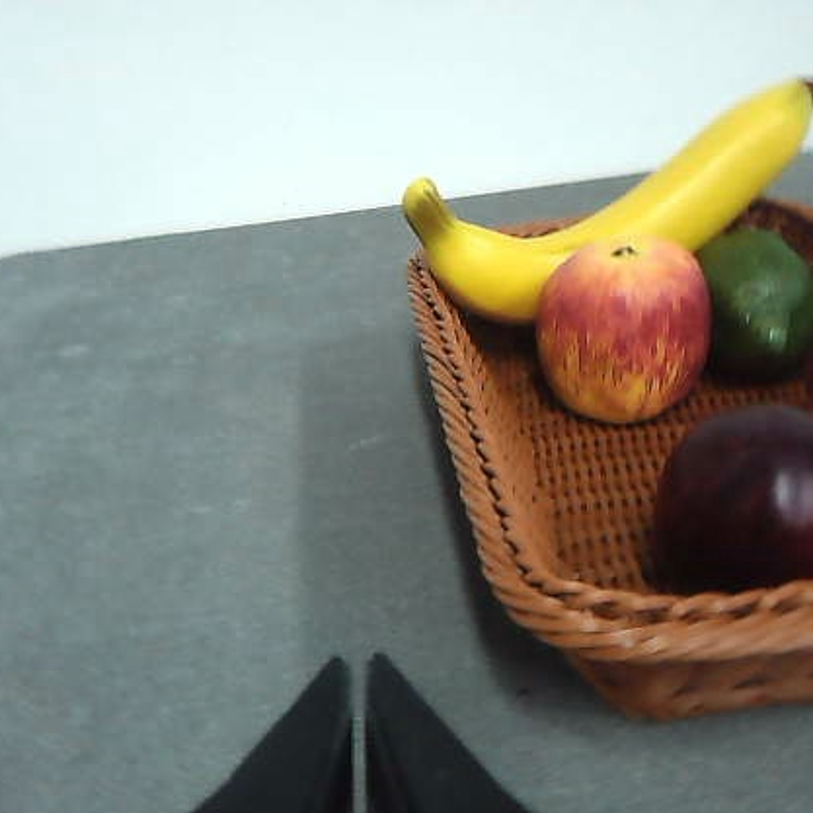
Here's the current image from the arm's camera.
To hold on to the red-yellow apple for as long as possible while panning, which way should the camera go, left or right?

right

After rotating the image 360 degrees, is the red-yellow apple on the right or left of the dark maroon plum?

left

The dark maroon plum would linger in the frame longest under a pan in which direction, left or right?

right

Suppose we store range-from-camera for the banana and the dark maroon plum. Which gets the minimum of the two ranges, the dark maroon plum or the banana?

the dark maroon plum

Does `assert z(the green fruit at pixel column 759, row 297) <= z(the dark maroon plum)` pass, with z the distance along the camera's optical axis?

no

To centre the banana in view, should the wrist camera pan left or right?

right

